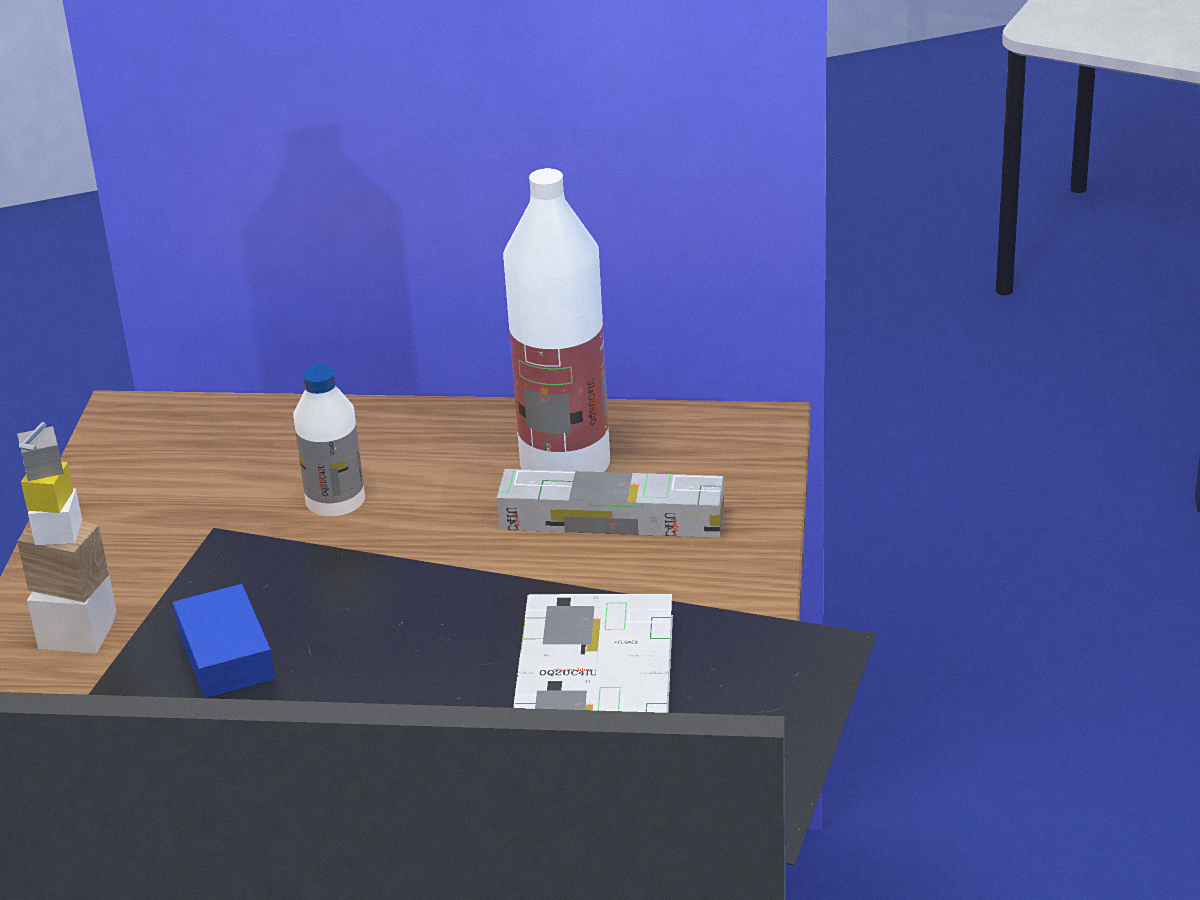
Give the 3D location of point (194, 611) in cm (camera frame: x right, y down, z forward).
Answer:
(-35.6, 14.2, 211.9)

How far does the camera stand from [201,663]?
205.8 centimetres

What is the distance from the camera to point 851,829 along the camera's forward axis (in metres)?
2.934

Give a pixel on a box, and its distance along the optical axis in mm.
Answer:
(611,503), 2224 mm

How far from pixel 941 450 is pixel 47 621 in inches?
70.13

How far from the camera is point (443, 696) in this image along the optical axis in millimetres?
2061

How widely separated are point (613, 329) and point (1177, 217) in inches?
73.78

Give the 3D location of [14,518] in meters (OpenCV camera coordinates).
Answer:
(-0.864, 0.101, 3.561)

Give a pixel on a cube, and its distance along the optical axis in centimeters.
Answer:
(57,524), 207.0 centimeters

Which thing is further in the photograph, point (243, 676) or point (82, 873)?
point (243, 676)

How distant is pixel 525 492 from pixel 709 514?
0.173m

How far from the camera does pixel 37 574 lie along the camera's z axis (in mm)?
2106

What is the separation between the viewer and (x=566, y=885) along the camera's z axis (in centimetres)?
158.0

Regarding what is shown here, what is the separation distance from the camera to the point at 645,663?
2046mm

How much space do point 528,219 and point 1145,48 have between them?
1.748 meters

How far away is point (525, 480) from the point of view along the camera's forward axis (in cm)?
225.6

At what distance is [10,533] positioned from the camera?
11.580 ft

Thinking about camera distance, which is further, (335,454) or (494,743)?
(335,454)

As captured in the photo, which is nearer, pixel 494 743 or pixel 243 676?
pixel 494 743
